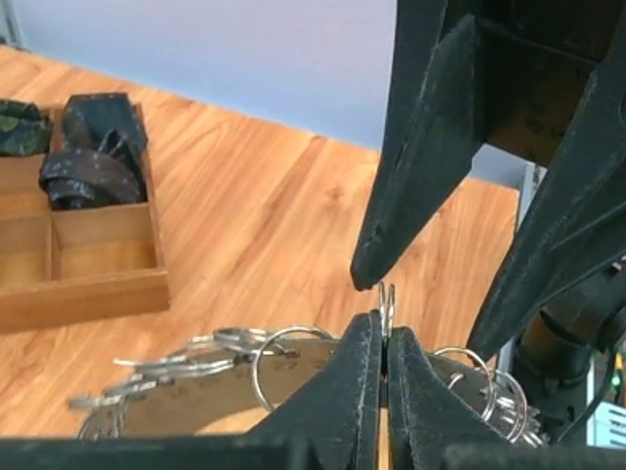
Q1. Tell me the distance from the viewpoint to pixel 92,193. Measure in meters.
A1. It's 0.569 m away.

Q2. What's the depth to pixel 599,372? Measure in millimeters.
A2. About 551 mm from the camera.

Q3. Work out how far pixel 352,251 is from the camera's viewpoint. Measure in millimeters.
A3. It's roughly 642 mm from the lens.

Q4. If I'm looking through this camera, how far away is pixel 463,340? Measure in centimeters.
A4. Looks like 58.0 cm.

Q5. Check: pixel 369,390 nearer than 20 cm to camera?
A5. Yes.

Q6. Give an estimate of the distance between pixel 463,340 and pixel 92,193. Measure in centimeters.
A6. Around 35.8 cm, point to point.

